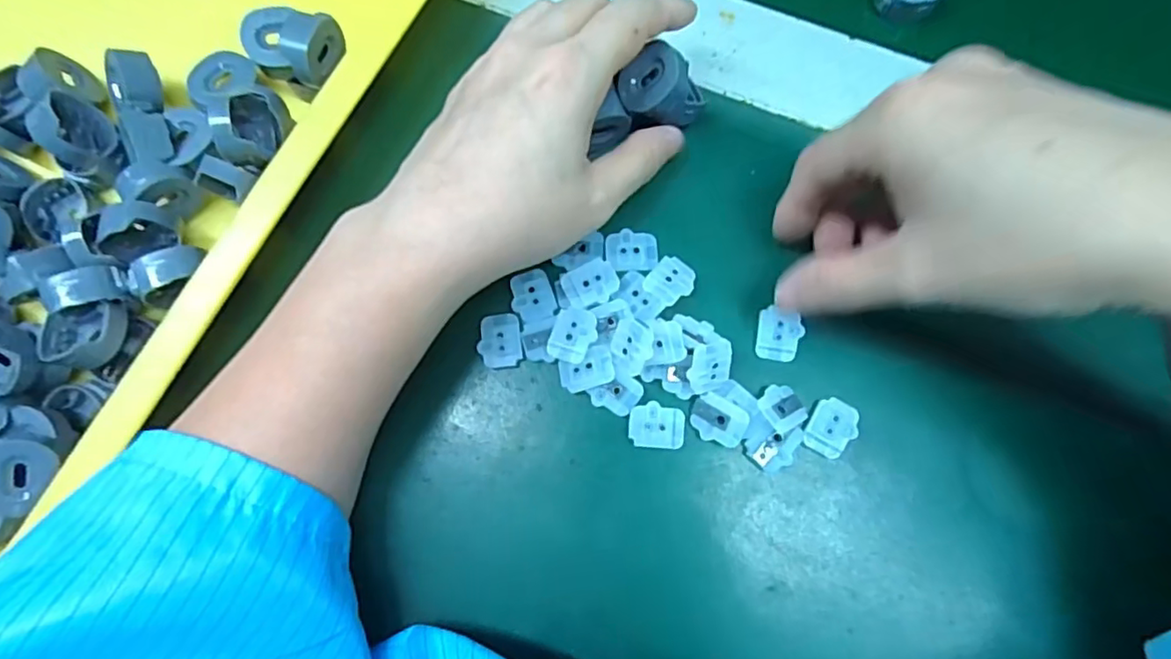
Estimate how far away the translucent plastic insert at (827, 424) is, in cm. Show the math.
Opposite edges: (846, 403), (818, 453)
True span ≈ 2.2 cm
Apparent span = √((846 - 818)² + (453 - 403)²) = 57 px
Focal length ≈ 600 px
Distance = focal length × true span / apparent span = 600 × 2.2 / 57 = 23.2 cm
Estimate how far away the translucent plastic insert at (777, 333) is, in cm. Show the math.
Opposite edges: (775, 305), (775, 361)
True span ≈ 2.2 cm
Apparent span = 361 - 305 = 56 px
Distance = focal length × true span / apparent span = 600 × 2.2 / 56 = 23.6 cm
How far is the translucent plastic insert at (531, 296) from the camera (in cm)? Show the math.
Opposite edges: (524, 272), (540, 320)
True span ≈ 2.1 cm
Apparent span = √((540 - 524)² + (320 - 272)²) = 51 px
Distance = focal length × true span / apparent span = 600 × 2.1 / 51 = 24.7 cm
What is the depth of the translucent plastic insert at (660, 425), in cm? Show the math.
Opposite edges: (628, 425), (685, 425)
True span ≈ 2.2 cm
Apparent span = 685 - 628 = 57 px
Distance = focal length × true span / apparent span = 600 × 2.2 / 57 = 23.2 cm
